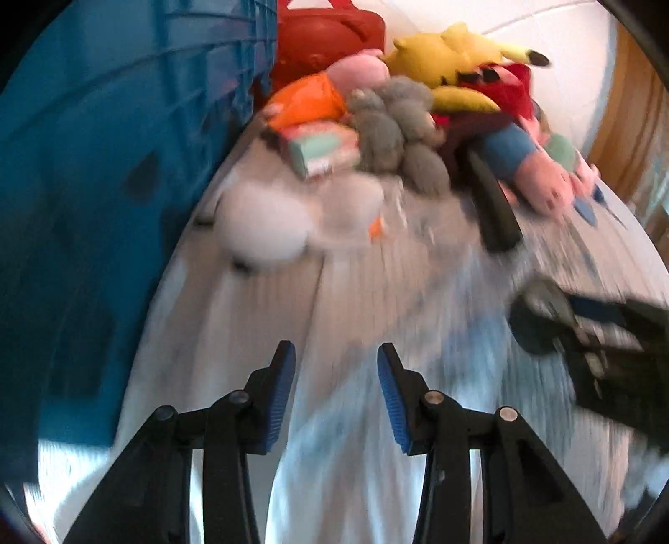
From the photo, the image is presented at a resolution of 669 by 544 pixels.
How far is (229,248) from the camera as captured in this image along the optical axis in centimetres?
15.5

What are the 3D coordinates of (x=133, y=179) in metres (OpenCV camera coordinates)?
(-0.089, -0.046, 0.082)

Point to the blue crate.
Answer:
(104, 168)

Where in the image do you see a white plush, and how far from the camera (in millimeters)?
(266, 227), 153 millimeters

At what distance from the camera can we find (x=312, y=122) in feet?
0.881

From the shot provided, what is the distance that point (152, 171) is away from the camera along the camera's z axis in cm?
9.5

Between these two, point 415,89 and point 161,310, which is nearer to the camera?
point 161,310

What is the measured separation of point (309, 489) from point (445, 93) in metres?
0.422

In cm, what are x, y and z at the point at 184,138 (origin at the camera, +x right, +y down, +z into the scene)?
(-8.5, -8.2, 11.2)

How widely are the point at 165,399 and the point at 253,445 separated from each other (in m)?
0.105

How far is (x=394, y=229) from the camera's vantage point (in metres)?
0.217

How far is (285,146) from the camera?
265 millimetres

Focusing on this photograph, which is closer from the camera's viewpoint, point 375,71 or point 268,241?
point 268,241

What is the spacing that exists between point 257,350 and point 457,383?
0.126 meters

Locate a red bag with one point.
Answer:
(330, 37)

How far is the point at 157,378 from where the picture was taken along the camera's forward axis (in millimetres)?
125

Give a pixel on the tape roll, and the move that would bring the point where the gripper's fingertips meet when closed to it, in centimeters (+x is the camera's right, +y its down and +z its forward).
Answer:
(539, 316), offset (10.6, -1.7, -3.1)

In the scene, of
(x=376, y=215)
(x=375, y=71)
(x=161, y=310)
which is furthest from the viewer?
(x=375, y=71)

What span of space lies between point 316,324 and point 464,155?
24.5 centimetres

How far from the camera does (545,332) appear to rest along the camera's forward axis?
9.5 cm

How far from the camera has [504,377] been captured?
5.49 inches
